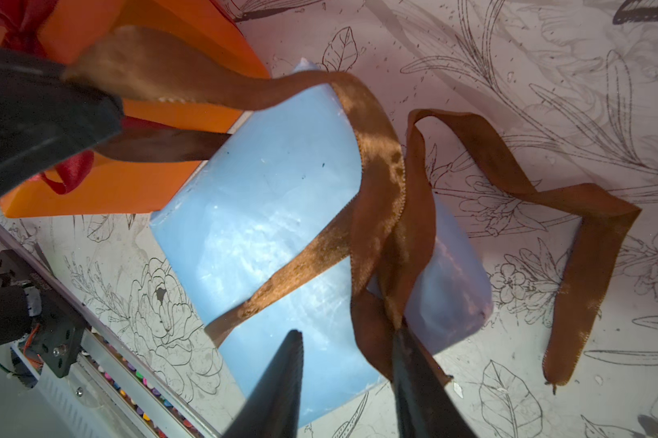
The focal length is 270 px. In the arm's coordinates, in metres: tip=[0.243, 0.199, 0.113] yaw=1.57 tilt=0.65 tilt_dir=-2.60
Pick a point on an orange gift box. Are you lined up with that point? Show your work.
Orange gift box: at (104, 4)
Going straight down, the gripper lands at: (353, 340)
Error right in the image ≈ -0.136 m
Error up in the image ≈ 0.146 m
Image right, in the arm's axes = (cos(yaw), sin(yaw)) = (cos(1.57), sin(1.57)) = (0.001, 1.000)
Image up, in the arm's axes = (-sin(yaw), cos(yaw)) = (-1.000, 0.001)
Move = error right × image right + error up × image up = -0.136 × (0.001, 1.000) + 0.146 × (-1.000, 0.001) = (-0.146, -0.136) m
Target = tip + move = (0.243, 0.199) + (-0.146, -0.136) = (0.097, 0.063) m
Distance to move = √((-0.146)² + (-0.136)²) = 0.200 m
Lined up (within 0.02 m)? 0.200 ≥ 0.02, so no
